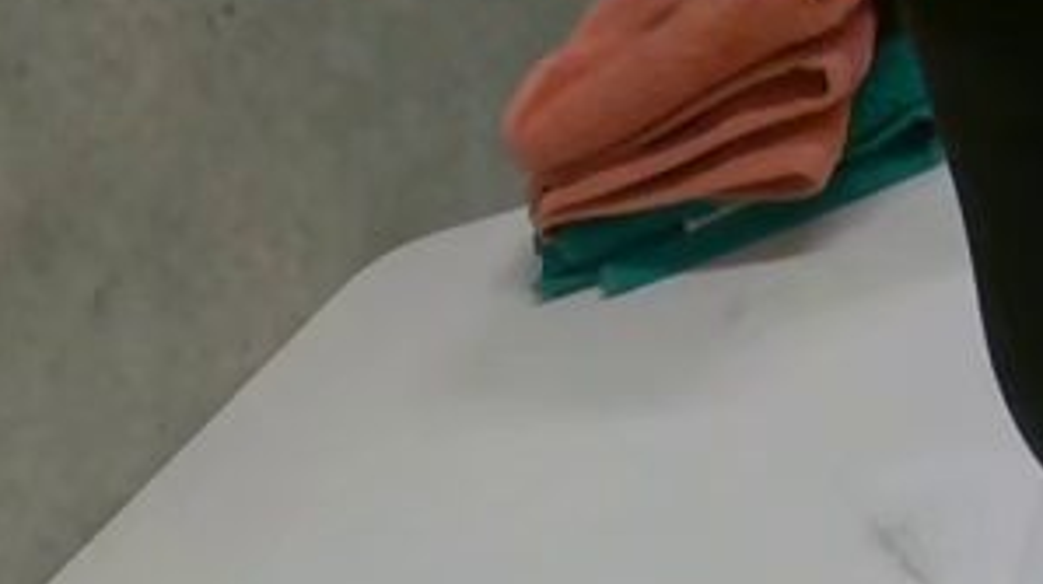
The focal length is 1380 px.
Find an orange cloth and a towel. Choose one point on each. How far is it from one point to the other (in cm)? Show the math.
Orange cloth: pixel (687, 92), depth ≈ 64.5 cm
Towel: pixel (617, 253), depth ≈ 73.8 cm
Gap in the image plane ≈ 7.0 cm
Depth gap = 73.8 - 64.5 = 9.3 cm
Distance = √(gap in the image plane² + depth gap²) = √(7.0² + 9.3²) = 11.6 cm
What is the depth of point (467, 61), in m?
1.160
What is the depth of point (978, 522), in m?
0.405
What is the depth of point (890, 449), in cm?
45.9
